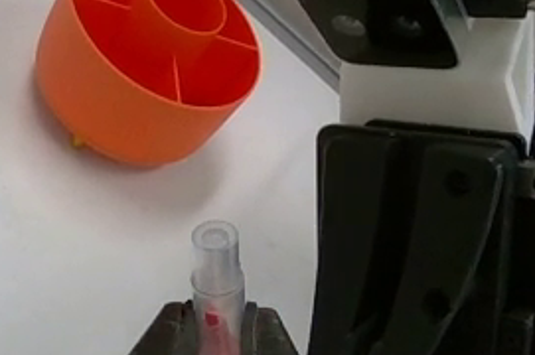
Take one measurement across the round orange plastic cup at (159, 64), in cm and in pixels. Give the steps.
Physical size ≈ 14.6 cm
Edges: (50, 12), (239, 102)
Size in pixels = √((239 - 50)² + (102 - 12)²) = 209 px
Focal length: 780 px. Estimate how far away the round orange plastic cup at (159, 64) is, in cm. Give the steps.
Depth = focal length × physical size / size in pixels = 780 × 14.6 / 209 = 54.5 cm
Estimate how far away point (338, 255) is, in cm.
22.0
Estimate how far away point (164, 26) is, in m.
0.500
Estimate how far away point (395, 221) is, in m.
0.219
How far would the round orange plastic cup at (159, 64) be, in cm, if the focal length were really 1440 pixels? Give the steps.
Depth = focal length × physical size / size in pixels = 1440 × 14.6 / 209 = 100.6 cm
